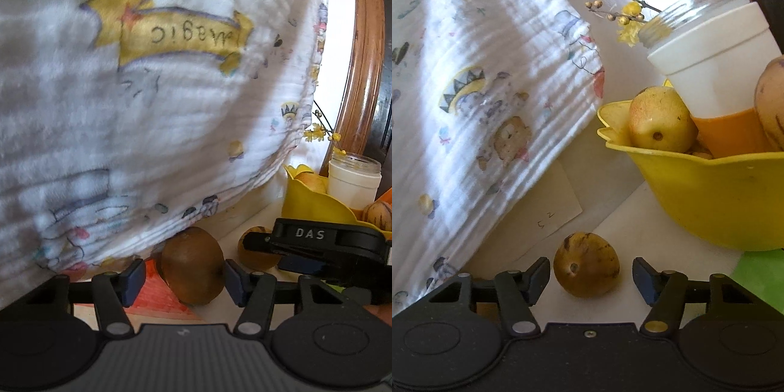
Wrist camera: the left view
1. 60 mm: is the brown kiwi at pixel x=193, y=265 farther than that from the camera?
yes
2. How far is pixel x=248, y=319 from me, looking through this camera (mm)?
63 mm
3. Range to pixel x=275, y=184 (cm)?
35 cm
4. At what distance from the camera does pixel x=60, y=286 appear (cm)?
7 cm
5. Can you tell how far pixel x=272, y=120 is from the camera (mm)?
181 mm
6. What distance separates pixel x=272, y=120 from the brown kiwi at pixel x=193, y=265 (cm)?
14 cm
